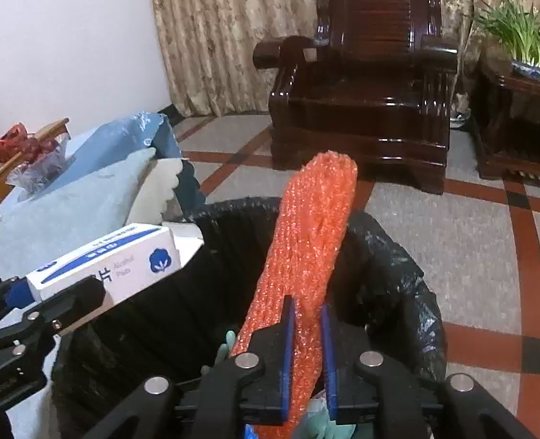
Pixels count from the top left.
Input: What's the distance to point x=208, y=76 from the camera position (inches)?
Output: 87.4
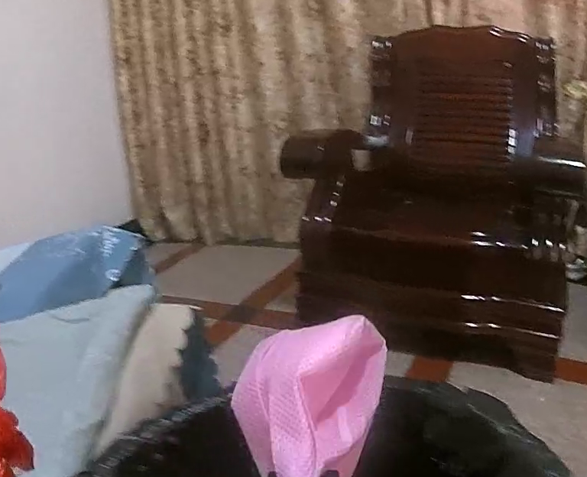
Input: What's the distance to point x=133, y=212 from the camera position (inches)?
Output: 109.8
